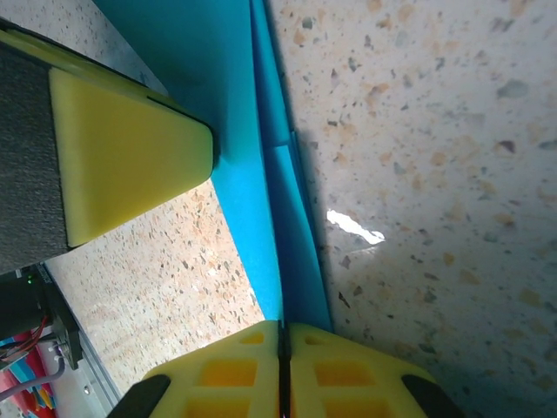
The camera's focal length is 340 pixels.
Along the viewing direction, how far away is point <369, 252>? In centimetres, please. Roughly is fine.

Approximately 7 centimetres.

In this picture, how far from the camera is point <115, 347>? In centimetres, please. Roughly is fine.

Approximately 25 centimetres.

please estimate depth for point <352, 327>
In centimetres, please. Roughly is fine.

Around 8 centimetres.

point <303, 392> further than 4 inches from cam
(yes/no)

No

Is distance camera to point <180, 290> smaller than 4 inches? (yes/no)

No

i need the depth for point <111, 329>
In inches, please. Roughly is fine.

It's roughly 10 inches from the lens.

